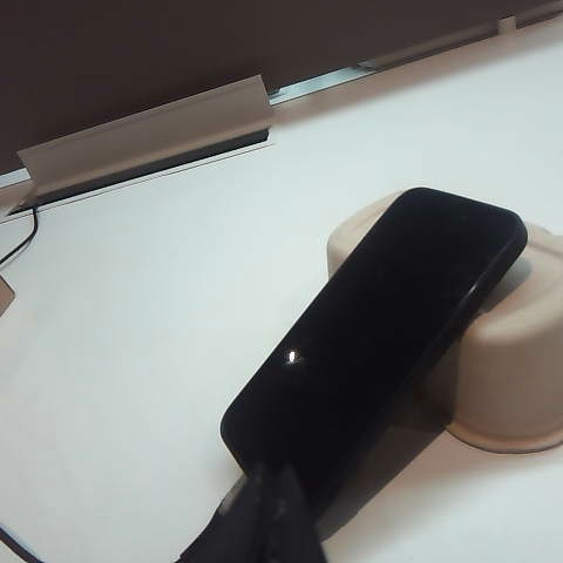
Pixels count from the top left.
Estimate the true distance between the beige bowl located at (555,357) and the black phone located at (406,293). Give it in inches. 2.6 inches.
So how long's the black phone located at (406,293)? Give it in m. 0.149 metres.
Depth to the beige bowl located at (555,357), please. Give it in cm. 21.8 centimetres.
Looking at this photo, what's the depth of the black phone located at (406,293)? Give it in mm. 237 millimetres.
